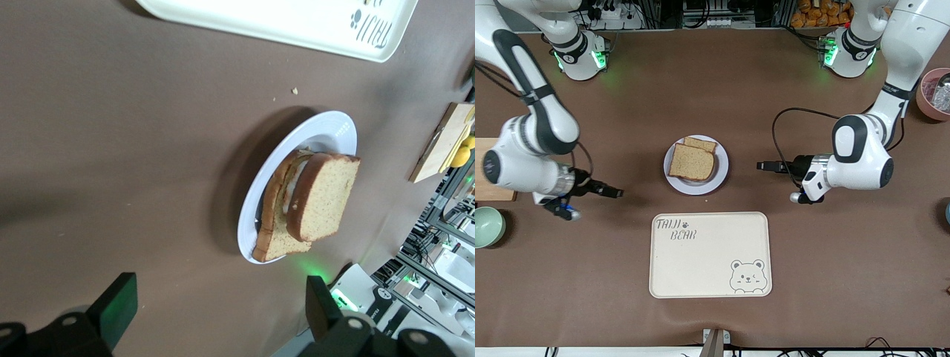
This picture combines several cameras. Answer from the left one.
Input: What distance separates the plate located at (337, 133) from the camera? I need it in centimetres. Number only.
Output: 35.5
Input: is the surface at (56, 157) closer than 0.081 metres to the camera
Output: No.
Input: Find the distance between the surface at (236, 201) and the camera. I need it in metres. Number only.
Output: 0.341
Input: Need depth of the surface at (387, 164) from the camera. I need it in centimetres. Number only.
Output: 63.6
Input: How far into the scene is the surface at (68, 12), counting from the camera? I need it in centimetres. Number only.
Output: 15.6
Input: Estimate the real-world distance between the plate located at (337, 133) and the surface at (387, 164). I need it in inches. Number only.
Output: 13.8
